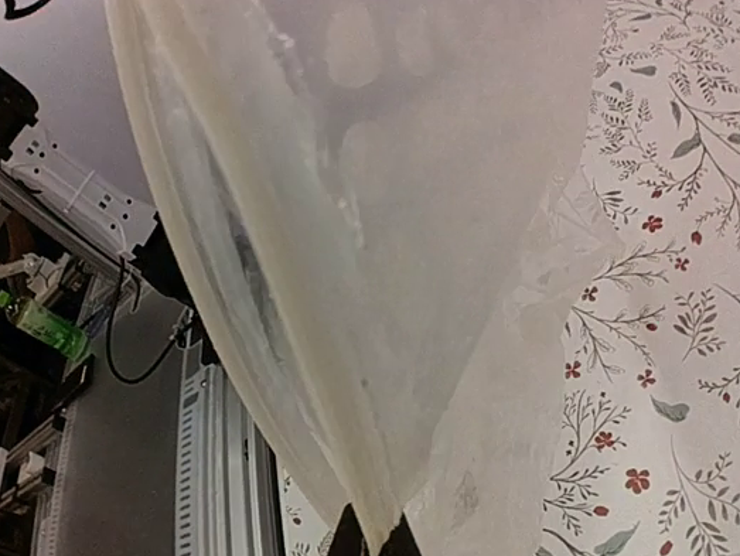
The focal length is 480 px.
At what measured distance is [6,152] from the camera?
0.394 metres

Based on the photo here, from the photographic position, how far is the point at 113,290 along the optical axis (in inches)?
36.64

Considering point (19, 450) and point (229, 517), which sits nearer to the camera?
point (229, 517)

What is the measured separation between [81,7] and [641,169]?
0.711 metres

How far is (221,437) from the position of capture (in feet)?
1.582

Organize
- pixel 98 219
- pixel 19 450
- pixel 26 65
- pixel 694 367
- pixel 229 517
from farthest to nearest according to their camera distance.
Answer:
pixel 19 450 → pixel 26 65 → pixel 98 219 → pixel 229 517 → pixel 694 367

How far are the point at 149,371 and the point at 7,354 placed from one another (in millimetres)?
3385

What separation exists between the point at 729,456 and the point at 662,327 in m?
0.102

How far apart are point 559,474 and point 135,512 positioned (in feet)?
1.607

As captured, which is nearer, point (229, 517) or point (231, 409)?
point (229, 517)

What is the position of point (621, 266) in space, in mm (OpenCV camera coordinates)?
(192, -8, 335)

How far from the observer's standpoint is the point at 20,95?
39.7cm

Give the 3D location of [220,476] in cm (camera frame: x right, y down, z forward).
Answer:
(-15.3, 20.3, 45.1)

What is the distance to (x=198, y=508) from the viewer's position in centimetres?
44.2

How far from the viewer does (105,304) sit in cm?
91.4

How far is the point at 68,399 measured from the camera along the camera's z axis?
78.1 centimetres

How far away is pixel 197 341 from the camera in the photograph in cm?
61.3

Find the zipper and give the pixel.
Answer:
(231, 292)

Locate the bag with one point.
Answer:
(379, 219)
